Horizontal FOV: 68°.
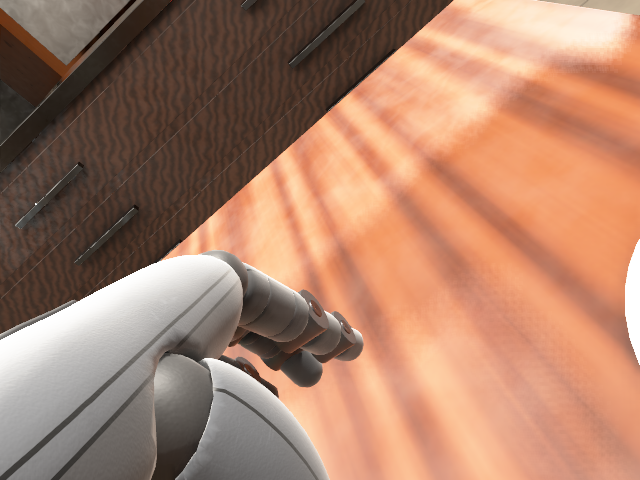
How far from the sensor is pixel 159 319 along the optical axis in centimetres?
9.0

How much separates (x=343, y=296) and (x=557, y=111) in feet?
0.610

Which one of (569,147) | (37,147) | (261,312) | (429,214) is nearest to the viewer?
(261,312)

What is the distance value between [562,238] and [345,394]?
147mm

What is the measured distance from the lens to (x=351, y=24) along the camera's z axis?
1.820m

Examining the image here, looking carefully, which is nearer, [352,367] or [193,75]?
[352,367]

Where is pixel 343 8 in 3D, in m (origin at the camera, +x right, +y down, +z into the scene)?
(0.088, -0.869, 1.783)

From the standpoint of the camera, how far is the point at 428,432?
231mm

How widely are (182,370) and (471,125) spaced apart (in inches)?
12.76

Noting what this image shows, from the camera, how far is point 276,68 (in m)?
1.831

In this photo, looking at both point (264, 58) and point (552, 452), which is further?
point (264, 58)

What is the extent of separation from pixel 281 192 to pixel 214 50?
1.456m

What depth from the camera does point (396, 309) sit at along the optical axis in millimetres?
292

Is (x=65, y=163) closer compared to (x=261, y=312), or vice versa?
(x=261, y=312)

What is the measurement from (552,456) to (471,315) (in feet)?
0.263

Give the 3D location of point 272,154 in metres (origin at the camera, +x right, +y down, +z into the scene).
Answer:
(-0.201, -0.361, 2.006)

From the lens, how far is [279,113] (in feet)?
6.329

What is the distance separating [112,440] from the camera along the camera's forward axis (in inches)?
2.56

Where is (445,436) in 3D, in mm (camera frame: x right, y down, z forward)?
(59, 93, 225)

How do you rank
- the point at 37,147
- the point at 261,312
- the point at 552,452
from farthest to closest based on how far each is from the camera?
1. the point at 37,147
2. the point at 552,452
3. the point at 261,312

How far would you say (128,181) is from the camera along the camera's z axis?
190.8 centimetres

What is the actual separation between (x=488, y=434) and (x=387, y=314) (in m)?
0.097

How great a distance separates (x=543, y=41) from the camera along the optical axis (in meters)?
0.364
